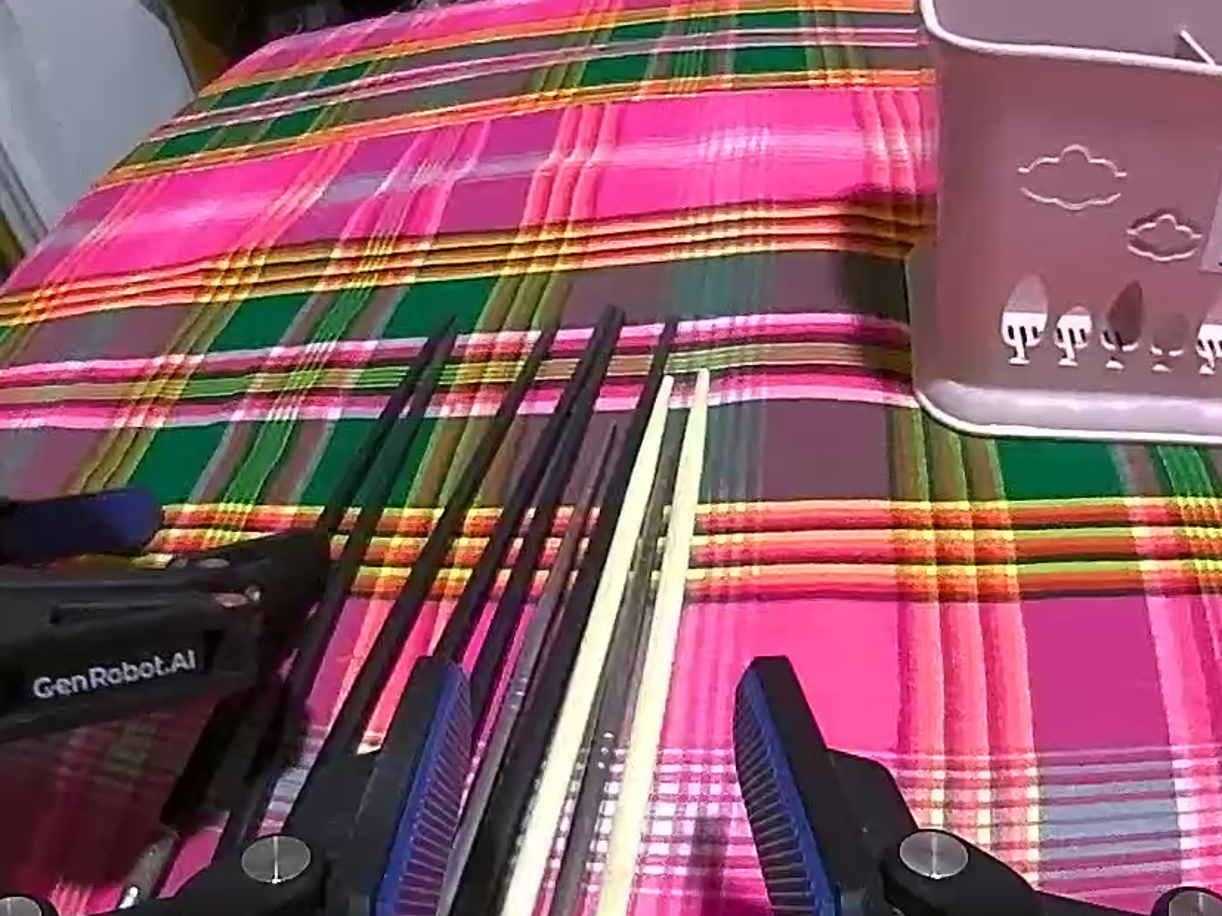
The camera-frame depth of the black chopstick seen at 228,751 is 21 cm.
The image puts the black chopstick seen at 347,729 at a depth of 21 cm.
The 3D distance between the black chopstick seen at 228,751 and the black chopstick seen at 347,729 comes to 3 cm.
